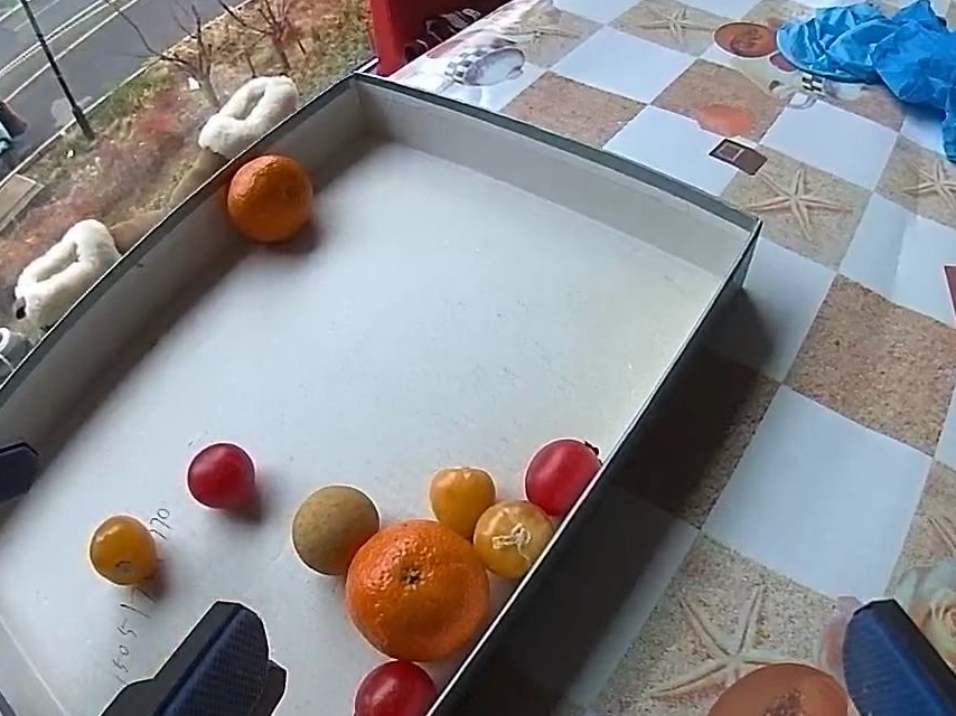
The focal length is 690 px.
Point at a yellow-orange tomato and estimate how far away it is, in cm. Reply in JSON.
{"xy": [516, 529], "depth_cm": 18.9}
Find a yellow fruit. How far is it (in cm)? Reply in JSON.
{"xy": [460, 495], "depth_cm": 20.1}
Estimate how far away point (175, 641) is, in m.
0.190
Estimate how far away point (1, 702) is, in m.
0.150
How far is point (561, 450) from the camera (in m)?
0.206
